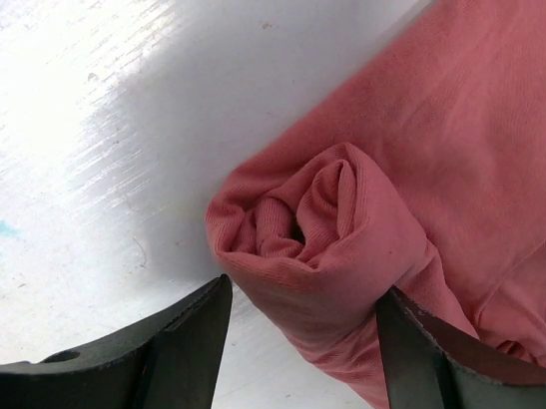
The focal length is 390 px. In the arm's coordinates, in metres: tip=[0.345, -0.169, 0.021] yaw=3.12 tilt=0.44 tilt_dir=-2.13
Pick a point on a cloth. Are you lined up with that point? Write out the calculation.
Cloth: pixel (464, 175)
Going straight down, the gripper lands at: (302, 288)
Error right in the picture: about 0.063 m
Error up in the picture: about 0.038 m
Picture right, in the arm's axes = (cos(yaw), sin(yaw)) = (cos(3.12), sin(3.12)) = (-1.000, 0.022)
Picture up, in the arm's axes = (-sin(yaw), cos(yaw)) = (-0.022, -1.000)
Move = error right * picture right + error up * picture up = 0.063 * (-1.000, 0.022) + 0.038 * (-0.022, -1.000) = (-0.064, -0.037) m
New position = tip + move = (0.345, -0.169) + (-0.064, -0.037) = (0.281, -0.206) m
Length of the move = sqrt((-0.064)^2 + (-0.037)^2) = 0.074 m
Lined up (within 0.02 m)? 0.074 >= 0.02, so no
